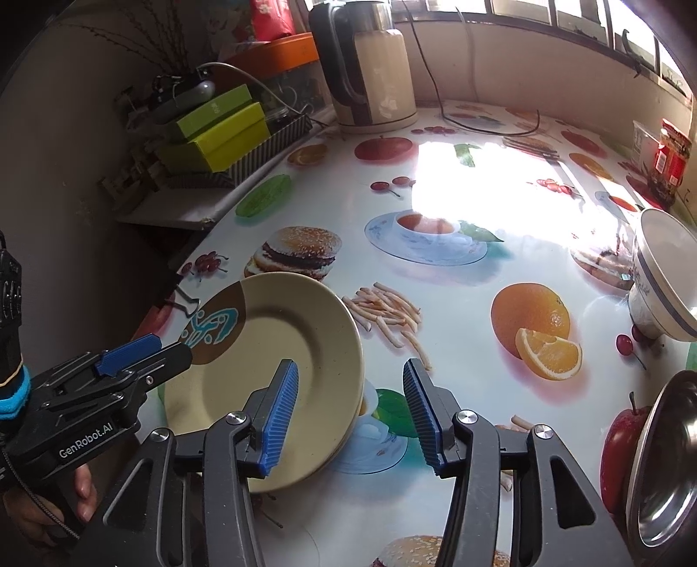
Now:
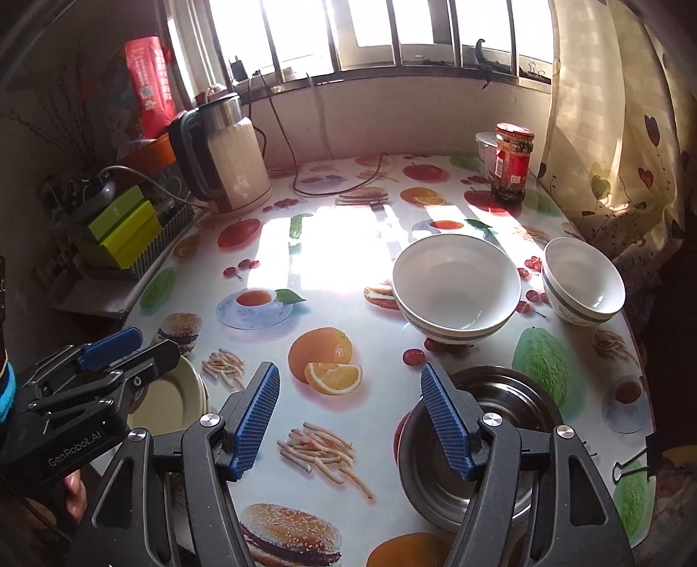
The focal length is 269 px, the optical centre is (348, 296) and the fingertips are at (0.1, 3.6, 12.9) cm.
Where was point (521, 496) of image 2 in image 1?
out of view
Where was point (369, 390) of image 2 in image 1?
[589, 380]
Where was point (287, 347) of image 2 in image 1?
[488, 299]
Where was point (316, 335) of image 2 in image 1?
[526, 291]
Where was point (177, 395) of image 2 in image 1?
[303, 343]
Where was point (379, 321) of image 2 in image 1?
[591, 291]
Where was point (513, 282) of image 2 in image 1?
out of view
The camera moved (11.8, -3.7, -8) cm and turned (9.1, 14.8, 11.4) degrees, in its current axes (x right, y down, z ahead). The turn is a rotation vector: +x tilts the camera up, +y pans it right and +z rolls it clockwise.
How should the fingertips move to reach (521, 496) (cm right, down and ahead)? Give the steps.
Match in image 1: out of view, so can't triangulate
Depth ~ 12.3 cm
Right of the camera ~ 12.6 cm
Down from the camera ~ 14.6 cm
Offset = (right, down, depth) - fingertips = (12.6, 14.6, 12.3) - (0.1, 3.6, 12.9) = (12.5, 11.0, -0.6) cm
If I closed now, would that point be between the fingertips? no
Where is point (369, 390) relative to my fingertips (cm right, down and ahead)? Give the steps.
Match in image 1: (589, 380)
Lens distortion: too large to triangulate
Depth ~ 22.9 cm
Right of the camera ~ 1.9 cm
Down from the camera ~ 8.4 cm
Offset = (right, down, depth) - fingertips = (1.9, 8.4, 22.9) - (0.1, 3.6, 12.9) = (1.8, 4.8, 10.0) cm
If I closed now, would that point be between the fingertips? no
